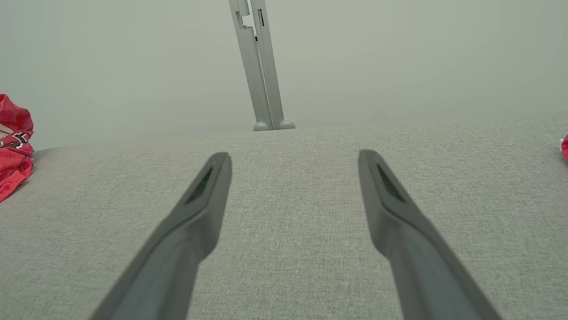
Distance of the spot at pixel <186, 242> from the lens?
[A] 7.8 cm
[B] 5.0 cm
A
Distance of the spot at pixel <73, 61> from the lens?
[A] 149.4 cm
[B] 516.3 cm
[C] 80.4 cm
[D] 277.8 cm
C
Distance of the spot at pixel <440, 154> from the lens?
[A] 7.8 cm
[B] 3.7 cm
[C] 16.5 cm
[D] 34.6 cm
D
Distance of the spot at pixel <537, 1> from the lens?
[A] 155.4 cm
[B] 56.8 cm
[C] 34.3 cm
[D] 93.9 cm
B
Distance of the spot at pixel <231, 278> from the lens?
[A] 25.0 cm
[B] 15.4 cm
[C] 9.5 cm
A
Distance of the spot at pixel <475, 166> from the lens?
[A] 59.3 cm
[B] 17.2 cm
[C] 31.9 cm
C
